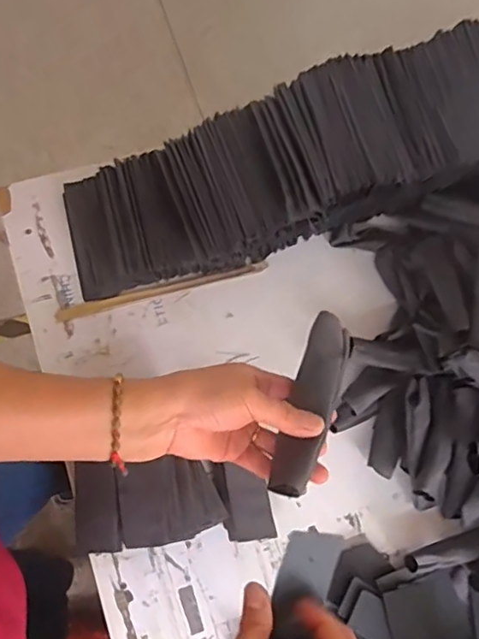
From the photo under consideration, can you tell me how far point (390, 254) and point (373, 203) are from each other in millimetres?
91

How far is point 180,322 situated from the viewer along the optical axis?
737 millimetres

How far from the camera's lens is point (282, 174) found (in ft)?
2.256

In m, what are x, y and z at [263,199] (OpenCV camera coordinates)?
(0.020, -0.127, 0.688)

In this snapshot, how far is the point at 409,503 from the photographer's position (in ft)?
2.307

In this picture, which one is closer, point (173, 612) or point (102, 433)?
point (102, 433)

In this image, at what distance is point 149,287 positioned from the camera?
738 millimetres

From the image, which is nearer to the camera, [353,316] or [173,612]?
[173,612]

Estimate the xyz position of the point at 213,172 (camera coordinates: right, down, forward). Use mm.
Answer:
(-38, -166, 717)

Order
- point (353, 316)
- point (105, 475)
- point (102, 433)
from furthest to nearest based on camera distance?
point (353, 316) > point (105, 475) > point (102, 433)

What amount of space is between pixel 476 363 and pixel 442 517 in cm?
20.4

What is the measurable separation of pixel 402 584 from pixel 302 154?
49.0cm

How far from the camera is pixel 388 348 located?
725mm

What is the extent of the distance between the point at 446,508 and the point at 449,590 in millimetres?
90

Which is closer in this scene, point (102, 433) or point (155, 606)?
point (102, 433)

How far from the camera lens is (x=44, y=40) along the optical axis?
6.165 ft

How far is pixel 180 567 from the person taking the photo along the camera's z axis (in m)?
0.632

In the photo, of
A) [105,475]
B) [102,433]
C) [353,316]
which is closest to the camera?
[102,433]

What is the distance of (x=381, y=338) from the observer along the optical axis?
740 millimetres

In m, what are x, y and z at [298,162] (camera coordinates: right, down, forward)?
(0.056, -0.166, 0.690)

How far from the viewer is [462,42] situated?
754 millimetres

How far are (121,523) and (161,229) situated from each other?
34.9 centimetres

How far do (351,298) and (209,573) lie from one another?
384 millimetres
